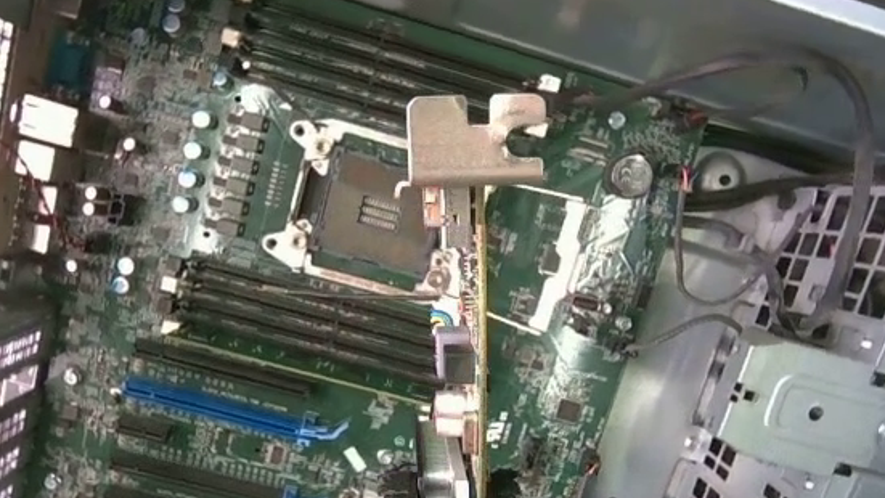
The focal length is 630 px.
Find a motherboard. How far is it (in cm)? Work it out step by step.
Pixel: (288, 317)
Opposite edges: (30, 231), (609, 408)
Size in pixels = √((609 − 30)² + (408 − 231)²) = 605 px
True size ≈ 29.8 cm
Distance = focal length × true size / size in pixels = 630 × 29.8 / 605 = 31.0 cm
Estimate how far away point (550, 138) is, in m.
0.308
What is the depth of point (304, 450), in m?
0.330
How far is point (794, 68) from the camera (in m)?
0.217
